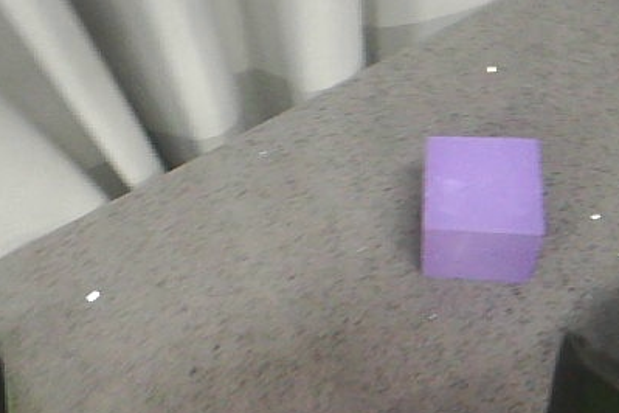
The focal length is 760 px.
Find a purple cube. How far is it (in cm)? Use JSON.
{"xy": [481, 213], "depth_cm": 39.1}
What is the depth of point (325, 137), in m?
0.500
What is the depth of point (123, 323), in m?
0.453
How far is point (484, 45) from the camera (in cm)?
52.1
